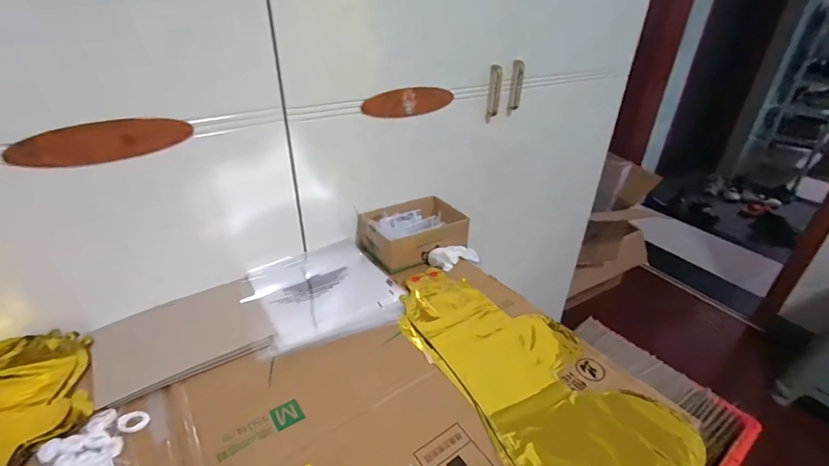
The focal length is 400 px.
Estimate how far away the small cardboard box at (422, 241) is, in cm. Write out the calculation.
Endpoints: (358, 246), (469, 217)
Real span ≈ 22.4 cm
Span in the image = √((469 - 358)² + (246 - 217)²) = 115 px
Distance from the camera = focal length · real span / span in the image = 400 · 22.4 / 115 = 77.9 cm
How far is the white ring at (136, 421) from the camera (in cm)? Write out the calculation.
Endpoints: (116, 427), (150, 416)
Real span ≈ 4.1 cm
Span in the image = √((150 - 116)² + (427 - 416)²) = 36 px
Distance from the camera = focal length · real span / span in the image = 400 · 4.1 / 36 = 45.6 cm
